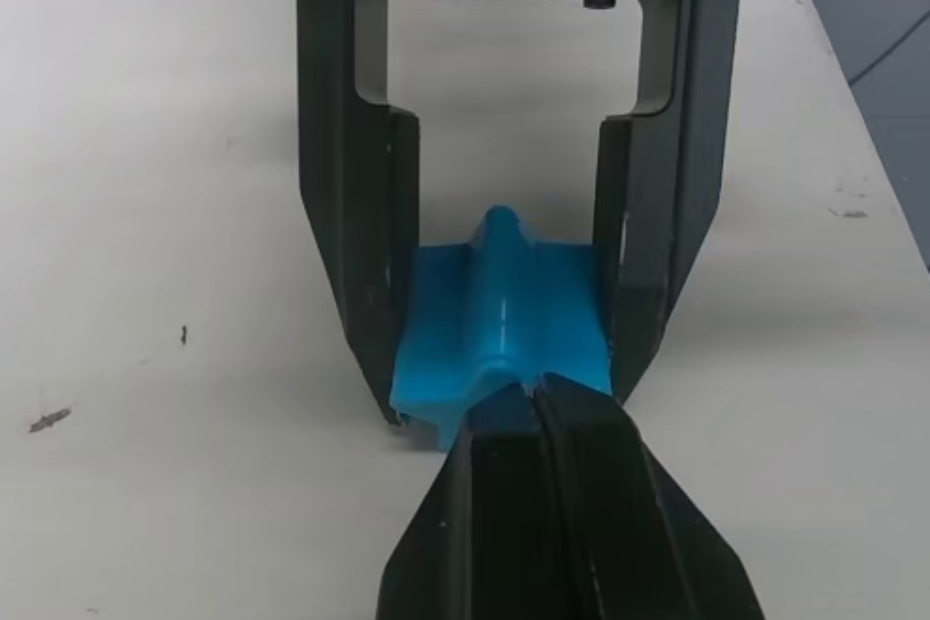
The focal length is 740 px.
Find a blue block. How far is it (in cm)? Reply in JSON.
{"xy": [502, 305], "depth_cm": 10.9}
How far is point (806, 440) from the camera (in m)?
0.121
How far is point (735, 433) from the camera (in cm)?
12.1
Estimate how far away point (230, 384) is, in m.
0.132
